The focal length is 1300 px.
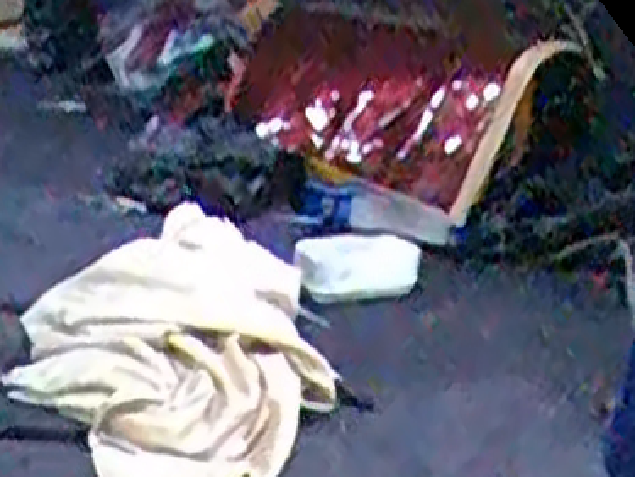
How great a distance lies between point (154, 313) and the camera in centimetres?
103.5

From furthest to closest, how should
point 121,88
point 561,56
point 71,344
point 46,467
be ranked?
point 121,88 > point 561,56 > point 71,344 > point 46,467

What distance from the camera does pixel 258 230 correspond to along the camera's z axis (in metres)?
1.420

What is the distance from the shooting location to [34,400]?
3.177 feet

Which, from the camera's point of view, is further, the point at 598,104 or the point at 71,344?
the point at 598,104

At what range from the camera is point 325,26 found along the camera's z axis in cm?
147.2

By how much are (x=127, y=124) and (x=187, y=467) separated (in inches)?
39.13

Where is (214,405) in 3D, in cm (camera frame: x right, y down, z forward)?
(-7.8, 12.6, 97.9)

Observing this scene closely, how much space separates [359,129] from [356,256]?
223 millimetres

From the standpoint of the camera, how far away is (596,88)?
146.1 centimetres

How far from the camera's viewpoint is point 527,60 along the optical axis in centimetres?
144.1

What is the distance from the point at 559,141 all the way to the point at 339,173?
9.68 inches

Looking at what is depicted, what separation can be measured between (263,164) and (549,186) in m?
0.312

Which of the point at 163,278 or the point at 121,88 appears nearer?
the point at 163,278

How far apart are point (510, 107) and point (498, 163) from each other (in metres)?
0.062

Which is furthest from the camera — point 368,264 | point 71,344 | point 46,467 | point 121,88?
point 121,88

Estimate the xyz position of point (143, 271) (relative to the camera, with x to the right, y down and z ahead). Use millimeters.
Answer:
(-143, 27, 1064)

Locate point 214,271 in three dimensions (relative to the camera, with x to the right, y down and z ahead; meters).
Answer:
(-0.086, 0.028, 1.089)

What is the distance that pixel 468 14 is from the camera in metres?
1.462

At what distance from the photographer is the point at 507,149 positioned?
4.759ft

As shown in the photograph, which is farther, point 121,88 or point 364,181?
point 121,88

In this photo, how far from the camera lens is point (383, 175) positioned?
4.760ft

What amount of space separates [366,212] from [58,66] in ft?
2.167
